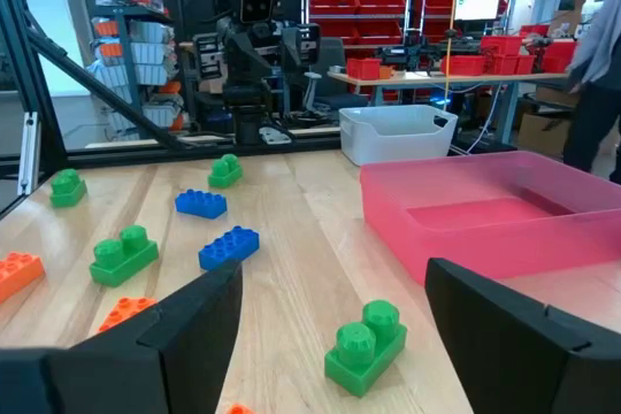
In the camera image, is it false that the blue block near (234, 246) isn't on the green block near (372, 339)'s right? no
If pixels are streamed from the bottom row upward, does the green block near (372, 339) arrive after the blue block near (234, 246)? no
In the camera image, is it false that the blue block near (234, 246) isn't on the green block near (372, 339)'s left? yes
